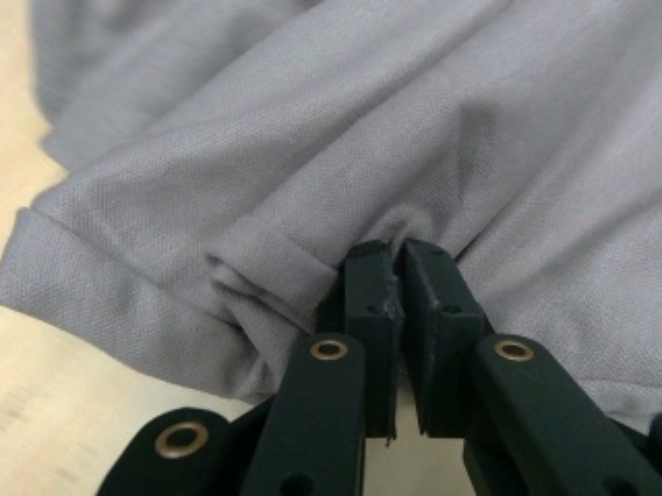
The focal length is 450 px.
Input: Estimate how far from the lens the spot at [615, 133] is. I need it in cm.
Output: 12.0 cm
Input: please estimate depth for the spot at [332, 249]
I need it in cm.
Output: 9.9 cm
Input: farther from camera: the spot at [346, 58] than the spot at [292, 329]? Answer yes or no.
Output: Yes
